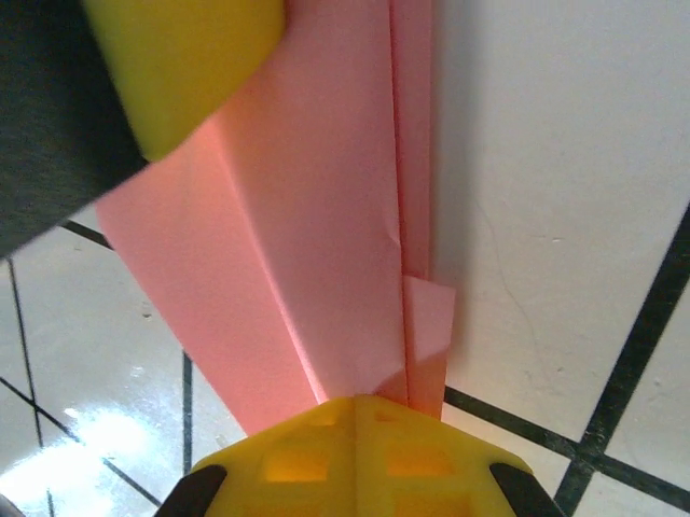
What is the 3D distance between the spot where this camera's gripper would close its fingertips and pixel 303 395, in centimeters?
1.6

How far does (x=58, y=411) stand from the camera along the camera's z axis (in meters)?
0.183

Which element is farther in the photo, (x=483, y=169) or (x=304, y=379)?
(x=304, y=379)

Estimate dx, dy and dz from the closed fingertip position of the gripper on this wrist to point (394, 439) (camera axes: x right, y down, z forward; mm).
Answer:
(6, -5, -22)

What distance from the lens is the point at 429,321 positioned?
0.266 feet

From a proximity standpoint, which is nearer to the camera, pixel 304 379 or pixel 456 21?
pixel 456 21

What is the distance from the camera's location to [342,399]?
3.44 inches

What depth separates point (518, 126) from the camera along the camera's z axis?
0.066 metres

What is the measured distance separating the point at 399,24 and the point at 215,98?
33mm

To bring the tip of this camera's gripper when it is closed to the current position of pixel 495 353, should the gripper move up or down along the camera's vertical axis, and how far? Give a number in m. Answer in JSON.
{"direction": "up", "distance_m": 0.018}

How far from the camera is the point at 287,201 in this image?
8.9 centimetres

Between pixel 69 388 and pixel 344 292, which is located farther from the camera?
pixel 69 388

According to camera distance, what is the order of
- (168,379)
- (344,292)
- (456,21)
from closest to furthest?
1. (456,21)
2. (344,292)
3. (168,379)

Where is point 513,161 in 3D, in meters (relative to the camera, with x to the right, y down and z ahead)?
(0.027, -0.016, 0.068)

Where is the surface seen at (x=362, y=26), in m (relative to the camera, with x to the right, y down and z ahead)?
(0.003, -0.041, 0.072)

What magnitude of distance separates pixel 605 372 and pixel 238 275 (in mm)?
78

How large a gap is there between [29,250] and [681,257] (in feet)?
0.626

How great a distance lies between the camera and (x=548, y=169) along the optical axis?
0.216ft

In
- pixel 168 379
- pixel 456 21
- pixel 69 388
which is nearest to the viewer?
pixel 456 21

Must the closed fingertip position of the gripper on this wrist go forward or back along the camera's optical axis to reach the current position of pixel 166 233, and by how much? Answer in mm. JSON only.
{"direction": "forward", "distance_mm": 20}

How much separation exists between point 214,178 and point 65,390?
13.4 centimetres

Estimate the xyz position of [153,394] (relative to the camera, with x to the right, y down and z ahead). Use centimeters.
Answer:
(-6.3, 4.4, 14.0)

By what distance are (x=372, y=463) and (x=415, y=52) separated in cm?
6.6

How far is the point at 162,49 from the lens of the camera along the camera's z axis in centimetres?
5.7

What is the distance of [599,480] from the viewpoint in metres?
0.075

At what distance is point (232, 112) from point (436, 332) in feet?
0.201

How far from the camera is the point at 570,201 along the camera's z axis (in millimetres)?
65
